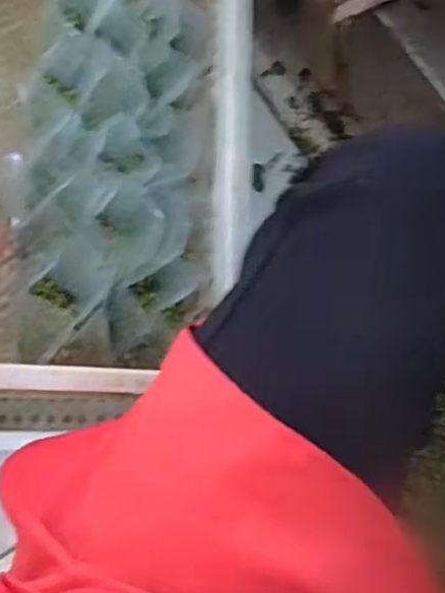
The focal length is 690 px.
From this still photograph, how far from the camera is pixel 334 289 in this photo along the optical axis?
43.0cm

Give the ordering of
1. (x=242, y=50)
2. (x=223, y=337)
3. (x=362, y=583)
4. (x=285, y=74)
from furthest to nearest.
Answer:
1. (x=285, y=74)
2. (x=242, y=50)
3. (x=223, y=337)
4. (x=362, y=583)

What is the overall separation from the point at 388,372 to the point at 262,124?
55.1cm

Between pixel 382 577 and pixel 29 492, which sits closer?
pixel 382 577

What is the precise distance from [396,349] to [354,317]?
0.115 feet

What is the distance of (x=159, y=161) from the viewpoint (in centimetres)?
60.8

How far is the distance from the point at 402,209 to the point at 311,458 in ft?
0.53

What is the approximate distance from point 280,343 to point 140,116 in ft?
0.91

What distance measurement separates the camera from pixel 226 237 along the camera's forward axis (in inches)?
22.95

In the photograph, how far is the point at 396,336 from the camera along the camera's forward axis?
1.433 feet

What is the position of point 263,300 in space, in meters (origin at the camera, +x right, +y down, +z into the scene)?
(0.026, 0.002, 0.420)

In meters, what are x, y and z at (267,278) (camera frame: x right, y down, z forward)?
(0.028, -0.011, 0.420)

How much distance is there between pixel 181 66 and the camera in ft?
2.04

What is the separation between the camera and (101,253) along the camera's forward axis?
0.56m

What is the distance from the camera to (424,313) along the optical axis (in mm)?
438

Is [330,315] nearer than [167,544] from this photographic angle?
No

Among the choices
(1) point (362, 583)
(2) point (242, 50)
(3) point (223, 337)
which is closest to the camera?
(1) point (362, 583)

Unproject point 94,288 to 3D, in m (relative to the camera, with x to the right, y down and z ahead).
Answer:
(-0.099, -0.006, 0.550)

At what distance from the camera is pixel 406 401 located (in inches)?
17.45

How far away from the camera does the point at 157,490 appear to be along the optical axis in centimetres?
39.8

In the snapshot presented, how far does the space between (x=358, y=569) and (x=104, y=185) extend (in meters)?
0.35

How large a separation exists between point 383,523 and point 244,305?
0.14 m
